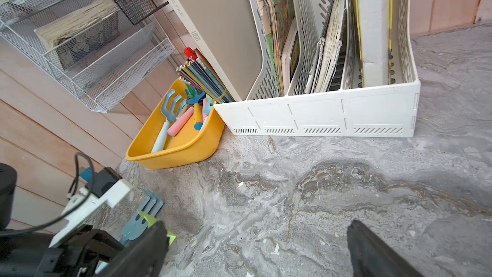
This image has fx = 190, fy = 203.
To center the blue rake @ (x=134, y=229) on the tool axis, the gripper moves 0.256 m to the left and 0.263 m down.
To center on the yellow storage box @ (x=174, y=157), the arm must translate left.
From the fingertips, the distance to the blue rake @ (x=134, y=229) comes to 0.413 m.
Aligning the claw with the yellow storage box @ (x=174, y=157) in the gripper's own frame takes 0.188 m to the left and 0.157 m down.
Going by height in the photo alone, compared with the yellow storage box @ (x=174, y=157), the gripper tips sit lower.
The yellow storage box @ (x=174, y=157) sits 0.415 m from the camera.
